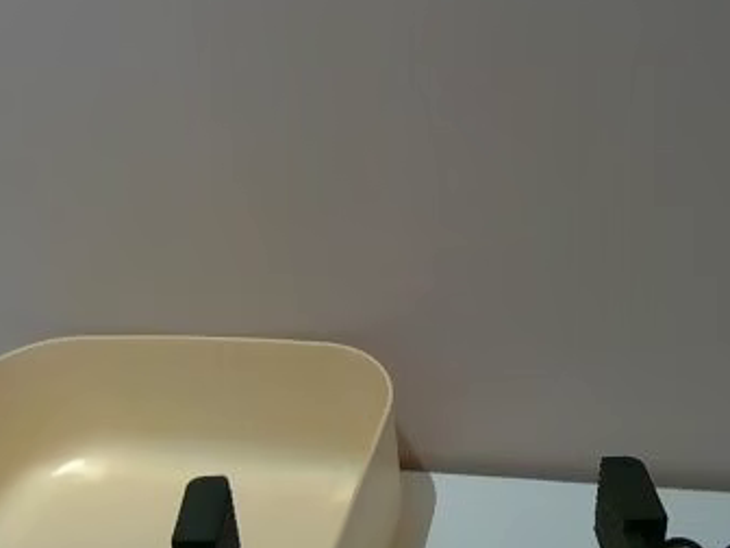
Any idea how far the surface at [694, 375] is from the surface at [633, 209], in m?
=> 0.091 meters
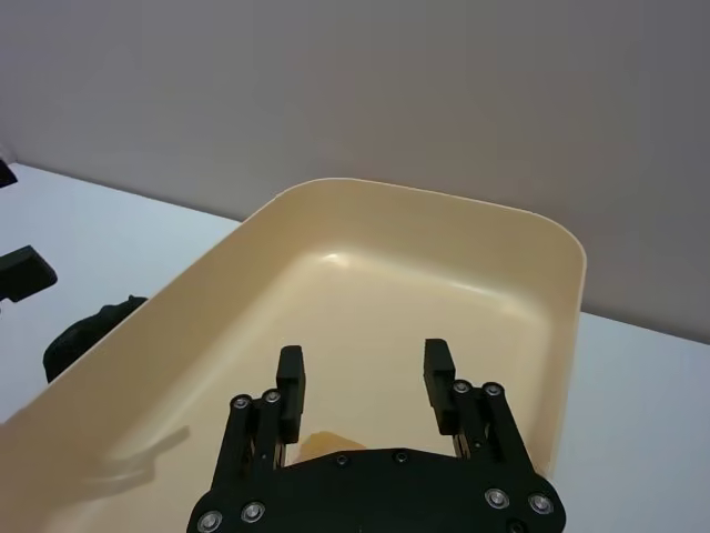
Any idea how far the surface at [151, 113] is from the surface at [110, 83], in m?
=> 0.055 meters
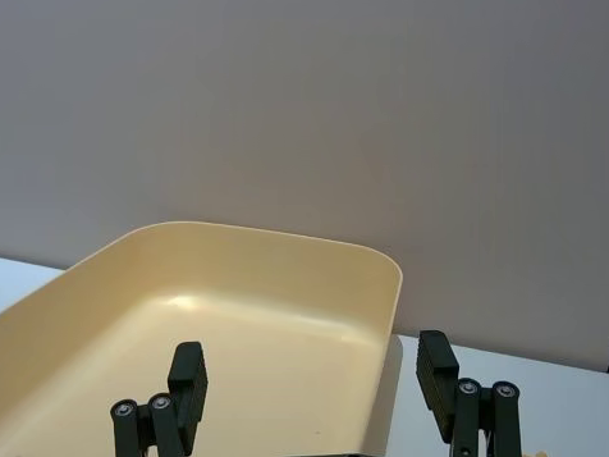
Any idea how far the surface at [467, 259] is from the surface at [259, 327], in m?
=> 0.194 meters
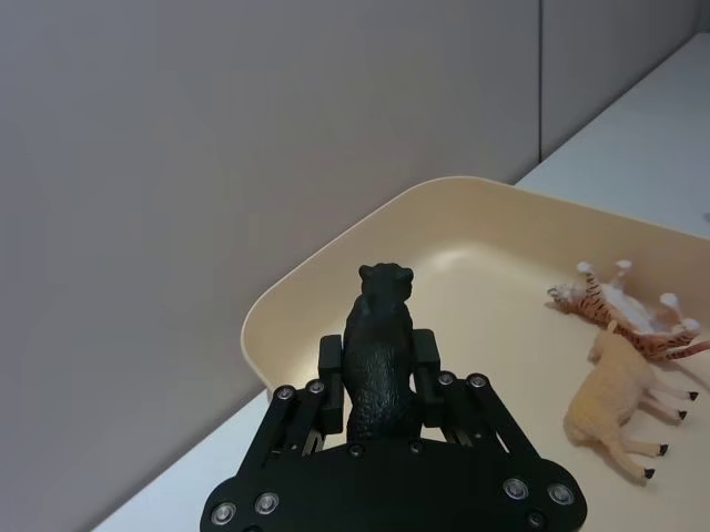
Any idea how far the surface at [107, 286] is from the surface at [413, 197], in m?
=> 0.244 meters
